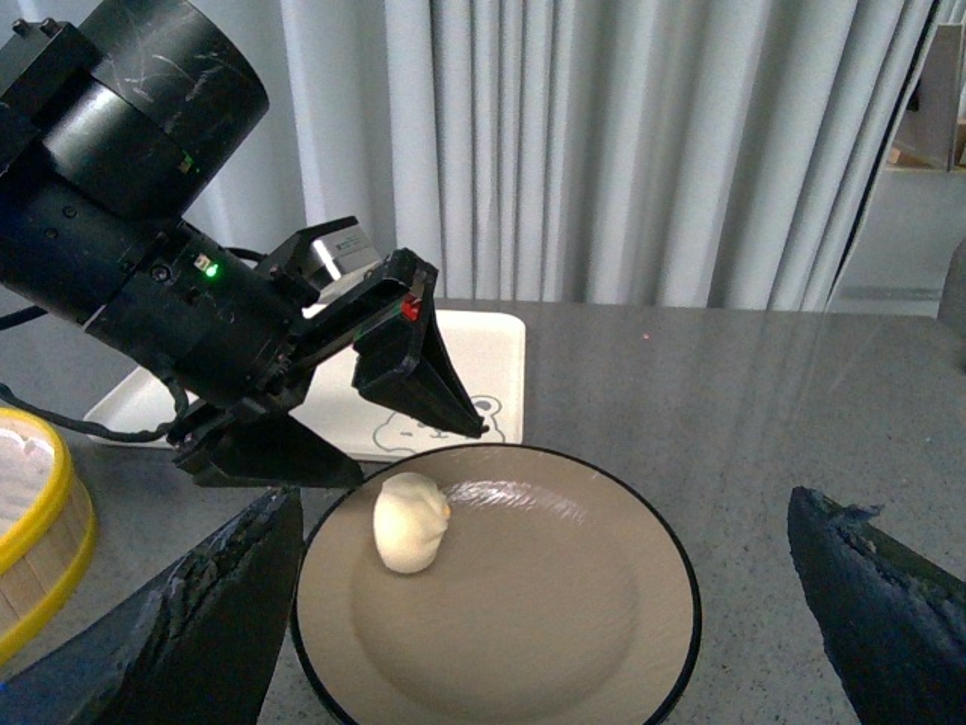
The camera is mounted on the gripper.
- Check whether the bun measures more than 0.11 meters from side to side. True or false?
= false
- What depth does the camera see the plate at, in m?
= 0.344
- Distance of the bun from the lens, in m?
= 0.350
